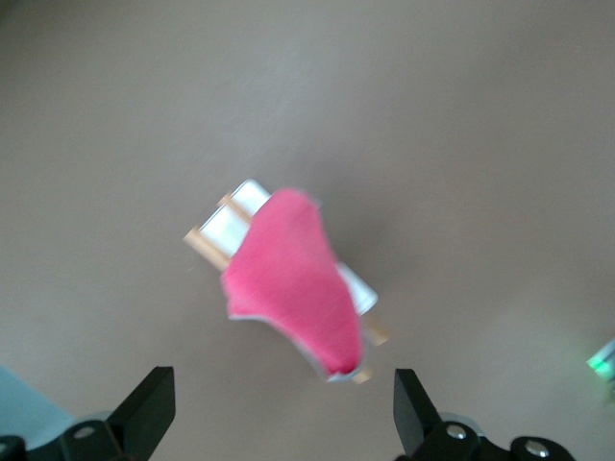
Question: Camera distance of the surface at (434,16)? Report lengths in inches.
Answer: That's 19.4 inches.

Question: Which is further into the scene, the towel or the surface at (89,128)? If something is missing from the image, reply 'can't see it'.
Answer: The surface at (89,128).

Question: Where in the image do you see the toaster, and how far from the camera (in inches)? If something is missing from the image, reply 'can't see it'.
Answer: can't see it

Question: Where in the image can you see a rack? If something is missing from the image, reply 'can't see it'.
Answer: (239,213)

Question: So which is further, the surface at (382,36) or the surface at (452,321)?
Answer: It's the surface at (452,321).

